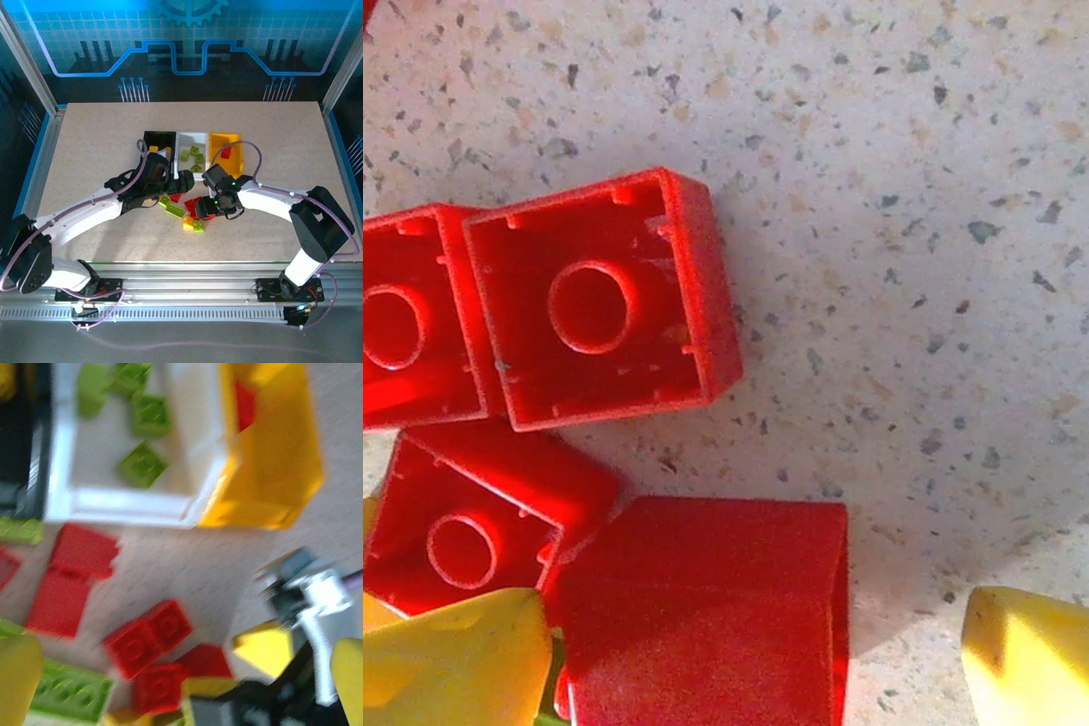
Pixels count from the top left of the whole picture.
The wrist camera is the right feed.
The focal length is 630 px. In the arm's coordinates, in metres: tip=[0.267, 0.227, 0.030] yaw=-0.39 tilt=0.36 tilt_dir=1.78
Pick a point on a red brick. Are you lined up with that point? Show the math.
Red brick: at (706, 637)
Spot straight below the gripper: (754, 619)
Gap right in the picture ~ -0.004 m
Gap up in the picture ~ 0.003 m
Picture right, in the arm's axes = (cos(yaw), sin(yaw)) = (cos(-0.39), sin(-0.39)) = (0.925, -0.380)
Picture up, in the arm's axes = (-sin(yaw), cos(yaw)) = (0.380, 0.925)
Move = gap right * picture right + gap up * picture up = -0.004 * (0.925, -0.380) + 0.003 * (0.380, 0.925) = (-0.003, 0.004) m
Goal = tip + move = (0.267, 0.227) + (-0.003, 0.004) = (0.264, 0.231) m
Length of the move = sqrt((-0.003)**2 + 0.004**2) = 0.005 m
Lined up (within 0.02 m)? 0.005 < 0.02, so yes
